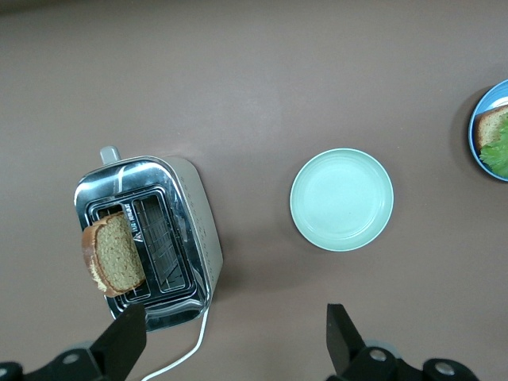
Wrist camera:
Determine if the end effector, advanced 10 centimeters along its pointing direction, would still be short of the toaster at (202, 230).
yes

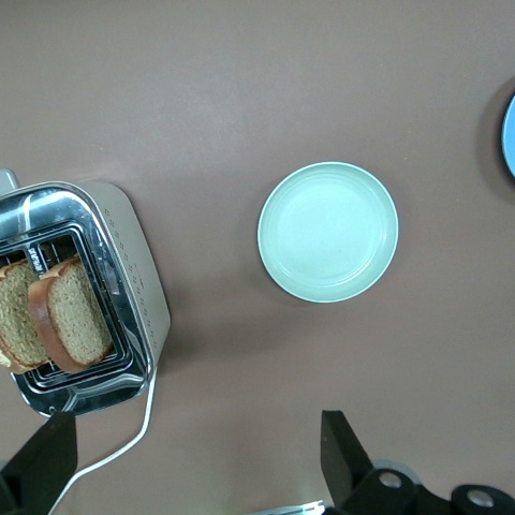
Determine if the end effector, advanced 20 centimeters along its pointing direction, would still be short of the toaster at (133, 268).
yes

